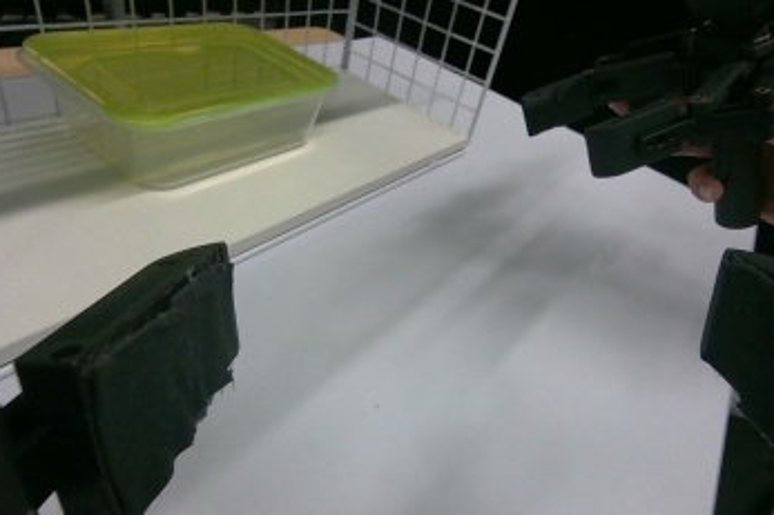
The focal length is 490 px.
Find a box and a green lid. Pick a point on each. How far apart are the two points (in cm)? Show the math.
Box: pixel (172, 121), depth ≈ 23.4 cm
Green lid: pixel (168, 74), depth ≈ 31.3 cm
Gap across the image ≈ 6.8 cm
Depth gap = 31.3 - 23.4 = 7.9 cm
Straight-line distance = sqrt(gap across the image^2 + depth gap^2) = sqrt(6.8^2 + 7.9^2) = 10.4 cm
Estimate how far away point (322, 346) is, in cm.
23.3
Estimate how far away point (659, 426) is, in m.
0.246
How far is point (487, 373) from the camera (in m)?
0.246
